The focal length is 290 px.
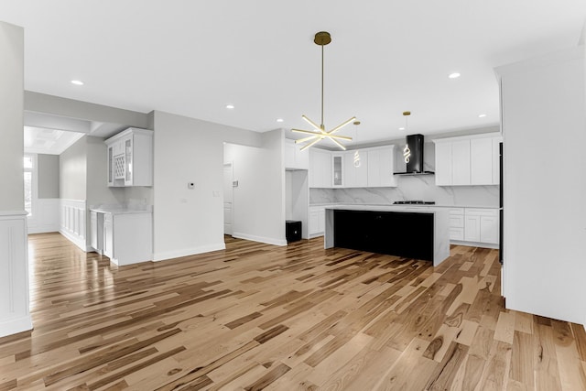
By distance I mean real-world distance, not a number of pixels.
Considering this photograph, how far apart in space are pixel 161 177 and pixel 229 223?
3.11 meters

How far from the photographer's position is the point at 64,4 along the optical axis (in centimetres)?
221

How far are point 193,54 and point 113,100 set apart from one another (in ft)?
7.24

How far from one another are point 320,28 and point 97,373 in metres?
3.10

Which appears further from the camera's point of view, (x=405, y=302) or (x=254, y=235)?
(x=254, y=235)

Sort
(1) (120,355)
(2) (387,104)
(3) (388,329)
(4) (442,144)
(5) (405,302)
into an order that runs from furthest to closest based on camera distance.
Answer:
(4) (442,144), (2) (387,104), (5) (405,302), (3) (388,329), (1) (120,355)

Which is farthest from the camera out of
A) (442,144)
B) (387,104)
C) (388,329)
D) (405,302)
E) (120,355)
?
(442,144)

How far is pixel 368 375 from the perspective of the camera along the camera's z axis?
1.84 metres

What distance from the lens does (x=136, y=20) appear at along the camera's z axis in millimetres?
2404

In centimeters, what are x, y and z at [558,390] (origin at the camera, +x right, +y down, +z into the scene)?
(155, 114, 167)

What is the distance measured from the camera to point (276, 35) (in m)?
2.63

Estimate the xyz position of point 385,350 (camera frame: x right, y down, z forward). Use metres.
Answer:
(0.69, 1.15, 2.13)

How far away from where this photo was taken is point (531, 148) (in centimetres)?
275

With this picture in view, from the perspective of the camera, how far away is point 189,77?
11.7 ft

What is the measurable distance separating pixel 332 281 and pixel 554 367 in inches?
86.8

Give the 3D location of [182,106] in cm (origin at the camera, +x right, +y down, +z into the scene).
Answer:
(-183, -147, 474)

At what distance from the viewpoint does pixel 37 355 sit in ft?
6.81

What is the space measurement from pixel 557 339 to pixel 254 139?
5781 mm

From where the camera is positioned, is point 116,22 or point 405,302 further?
point 405,302

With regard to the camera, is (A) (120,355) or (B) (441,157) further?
(B) (441,157)

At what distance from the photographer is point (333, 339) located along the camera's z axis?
2.29 meters

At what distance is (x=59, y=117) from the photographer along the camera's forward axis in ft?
16.3

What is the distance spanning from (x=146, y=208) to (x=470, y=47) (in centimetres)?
520
